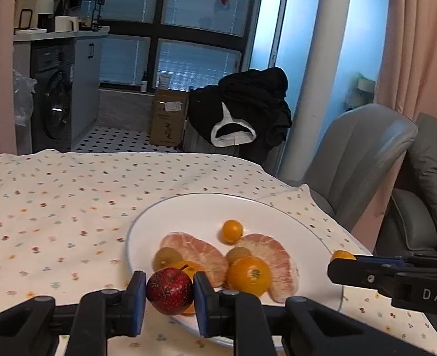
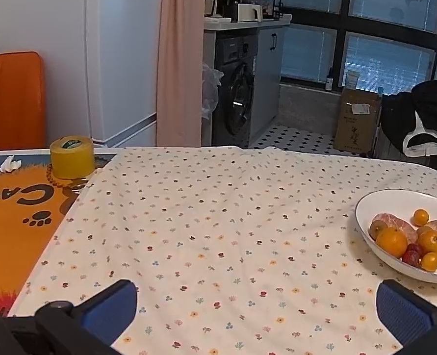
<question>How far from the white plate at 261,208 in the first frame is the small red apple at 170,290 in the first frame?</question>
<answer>0.24 m</answer>
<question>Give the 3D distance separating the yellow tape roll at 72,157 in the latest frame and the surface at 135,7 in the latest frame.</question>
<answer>0.74 m</answer>
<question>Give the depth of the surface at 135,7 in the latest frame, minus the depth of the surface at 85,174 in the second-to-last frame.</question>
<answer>0.68 m</answer>
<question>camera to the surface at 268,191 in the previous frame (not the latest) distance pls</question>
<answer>0.49 m</answer>
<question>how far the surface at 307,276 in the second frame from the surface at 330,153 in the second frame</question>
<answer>2.32 m</answer>
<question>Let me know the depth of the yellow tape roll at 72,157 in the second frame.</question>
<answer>0.58 m</answer>
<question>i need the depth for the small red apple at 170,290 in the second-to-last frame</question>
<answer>0.13 m</answer>
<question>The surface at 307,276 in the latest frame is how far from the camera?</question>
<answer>0.40 m</answer>
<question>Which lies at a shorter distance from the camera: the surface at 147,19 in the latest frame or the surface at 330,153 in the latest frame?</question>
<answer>the surface at 147,19 in the latest frame</answer>
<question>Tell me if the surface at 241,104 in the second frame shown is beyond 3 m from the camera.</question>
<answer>no</answer>
